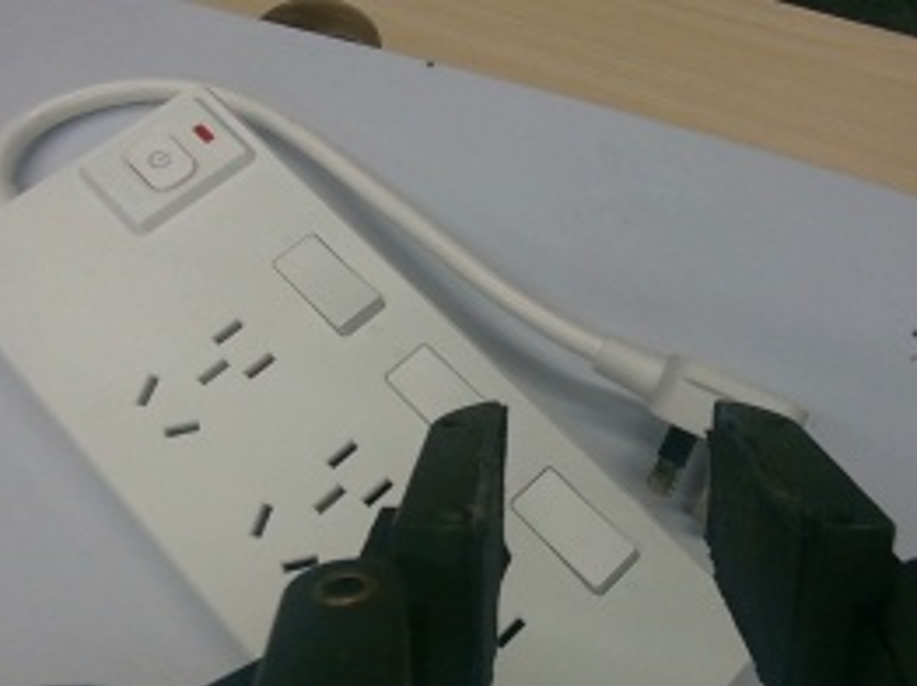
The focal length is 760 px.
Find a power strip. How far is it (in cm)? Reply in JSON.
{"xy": [246, 365], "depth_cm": 18.5}
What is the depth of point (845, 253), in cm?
23.7
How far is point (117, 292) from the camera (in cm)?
19.0
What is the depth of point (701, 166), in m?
0.244
